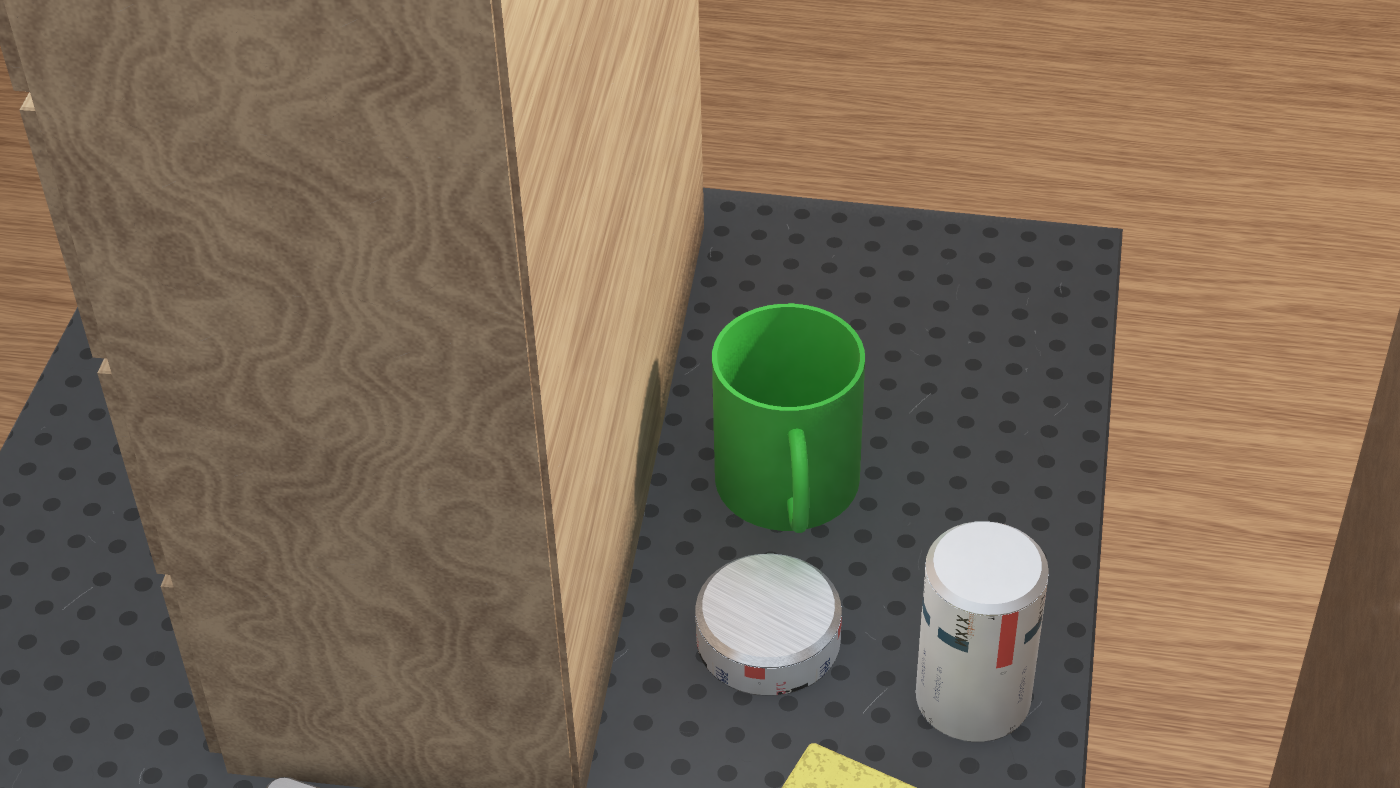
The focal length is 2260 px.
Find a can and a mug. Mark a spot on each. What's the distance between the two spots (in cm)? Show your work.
Can: at (768, 624), depth ~ 130.2 cm
Mug: at (788, 445), depth ~ 134.3 cm
Gap in the image plane ~ 10.3 cm
Depth gap = 134.3 - 130.2 = 4.1 cm
Straight-line distance = sqrt(gap in the image plane**2 + depth gap**2) = sqrt(10.3**2 + 4.1**2) = 11.1 cm
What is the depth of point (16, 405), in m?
2.474
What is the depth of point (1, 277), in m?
2.622
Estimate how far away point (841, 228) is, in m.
1.596
